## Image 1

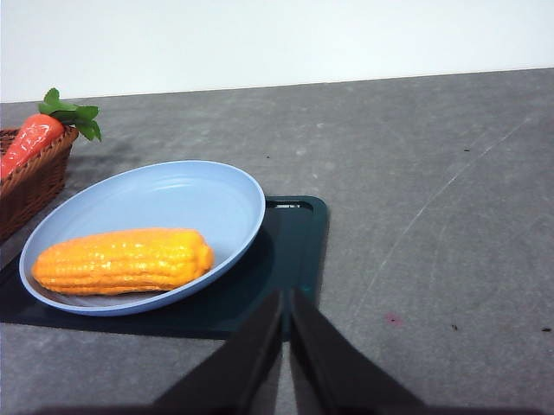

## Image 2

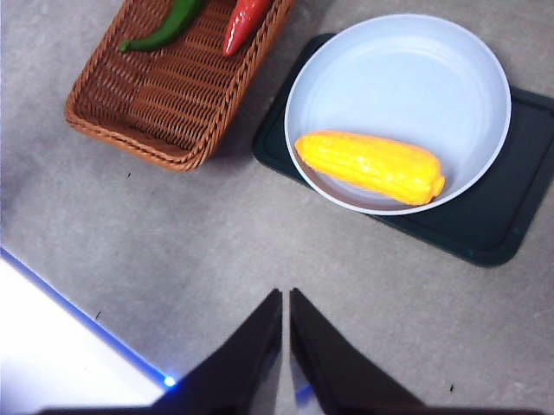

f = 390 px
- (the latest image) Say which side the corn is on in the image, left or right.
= right
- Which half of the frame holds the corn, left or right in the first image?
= left
